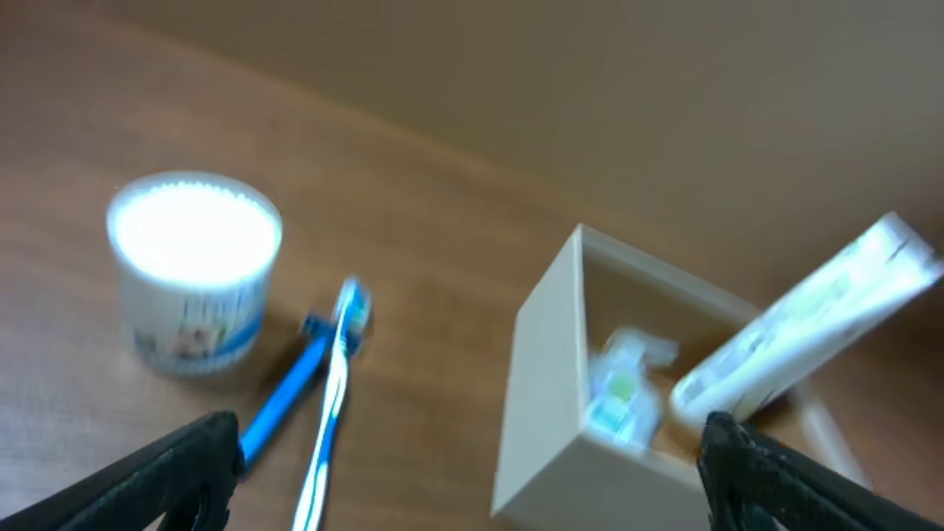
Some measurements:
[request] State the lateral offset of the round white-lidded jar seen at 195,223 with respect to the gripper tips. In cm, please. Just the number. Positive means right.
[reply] -14.8
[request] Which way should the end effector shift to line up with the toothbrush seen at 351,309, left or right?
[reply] left
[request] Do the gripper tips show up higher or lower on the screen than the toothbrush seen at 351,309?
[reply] lower
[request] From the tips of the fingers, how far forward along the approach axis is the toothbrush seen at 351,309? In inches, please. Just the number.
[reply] 8.5
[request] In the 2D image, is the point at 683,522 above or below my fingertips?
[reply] below
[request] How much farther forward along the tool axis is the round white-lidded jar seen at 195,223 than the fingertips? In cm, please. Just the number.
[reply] 16.7
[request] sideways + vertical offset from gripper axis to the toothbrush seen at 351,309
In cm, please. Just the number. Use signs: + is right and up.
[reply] -8.5, -10.2
